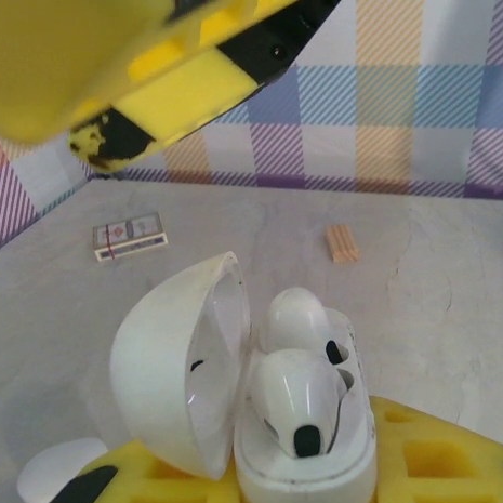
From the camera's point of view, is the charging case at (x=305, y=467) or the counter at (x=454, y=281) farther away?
the counter
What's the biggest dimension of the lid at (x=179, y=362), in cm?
3 centimetres
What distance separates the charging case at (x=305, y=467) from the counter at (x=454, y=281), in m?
0.44 metres
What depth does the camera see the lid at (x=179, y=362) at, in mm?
51 millimetres
